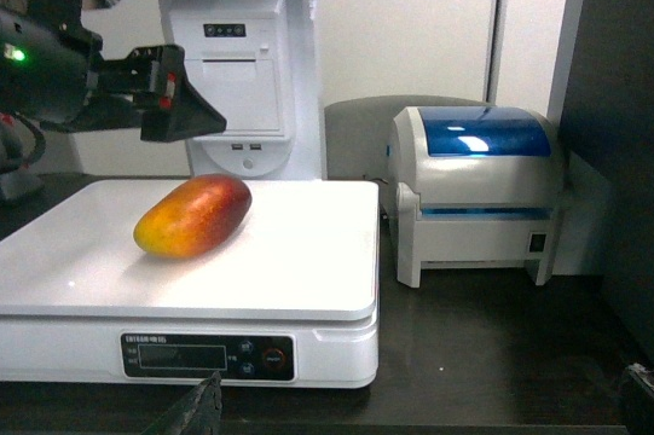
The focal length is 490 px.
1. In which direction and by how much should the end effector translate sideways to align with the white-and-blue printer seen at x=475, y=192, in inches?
3.7 inches to the right.
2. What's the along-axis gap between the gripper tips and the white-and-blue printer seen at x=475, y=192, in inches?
15.4 inches.
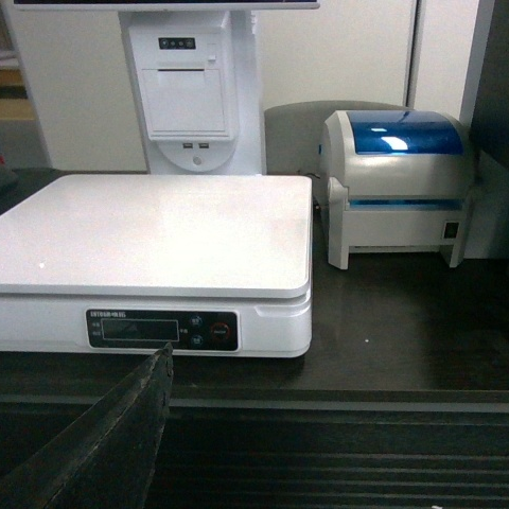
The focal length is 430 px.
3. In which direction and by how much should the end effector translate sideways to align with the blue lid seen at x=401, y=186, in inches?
3.9 inches to the right.
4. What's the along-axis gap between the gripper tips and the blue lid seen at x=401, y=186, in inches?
15.5 inches.
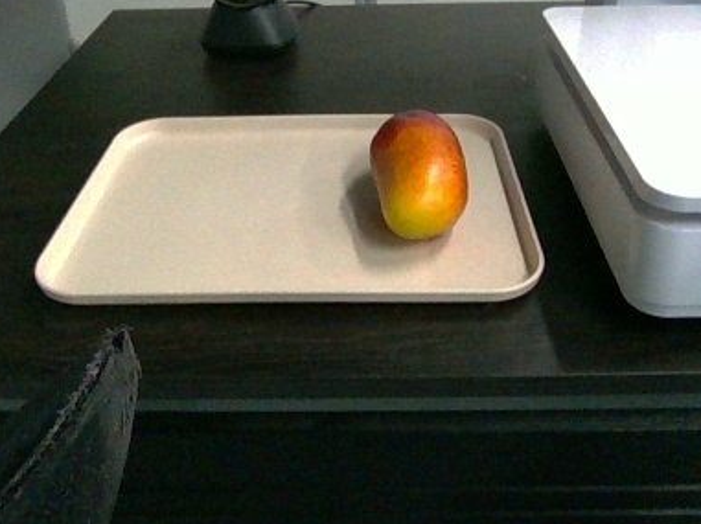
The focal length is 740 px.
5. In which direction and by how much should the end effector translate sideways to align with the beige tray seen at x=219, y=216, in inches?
4.1 inches to the left.
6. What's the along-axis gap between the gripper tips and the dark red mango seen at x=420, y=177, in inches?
12.1 inches.
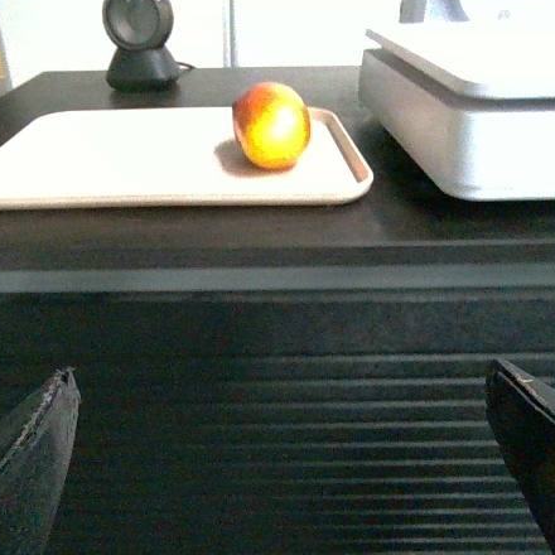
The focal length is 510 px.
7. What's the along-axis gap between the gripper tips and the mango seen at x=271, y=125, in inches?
12.0 inches.
